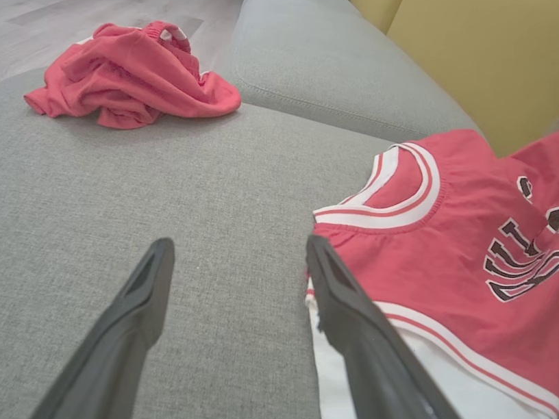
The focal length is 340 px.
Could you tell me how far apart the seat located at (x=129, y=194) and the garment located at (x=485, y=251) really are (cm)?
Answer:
I'd say 27.1 centimetres.
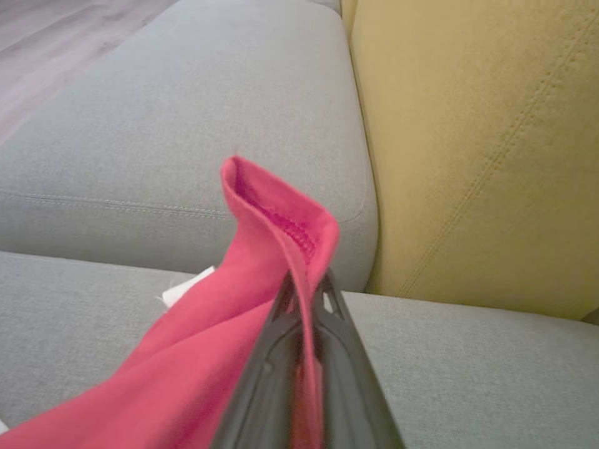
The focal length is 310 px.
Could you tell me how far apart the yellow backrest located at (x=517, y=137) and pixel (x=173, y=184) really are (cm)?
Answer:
I'd say 36.8 centimetres.
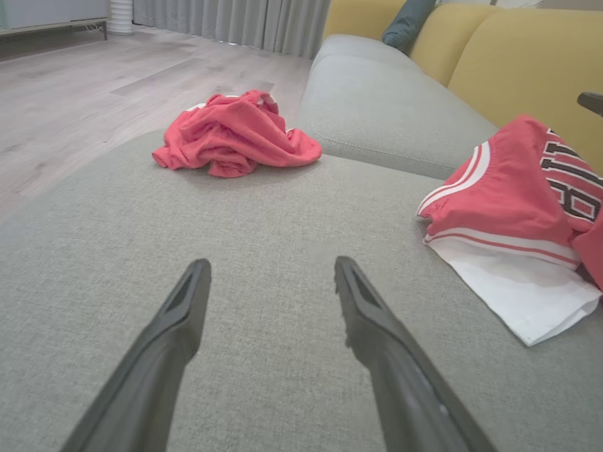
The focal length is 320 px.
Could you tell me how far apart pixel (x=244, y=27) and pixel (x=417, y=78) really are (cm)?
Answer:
I'd say 278.4 centimetres.
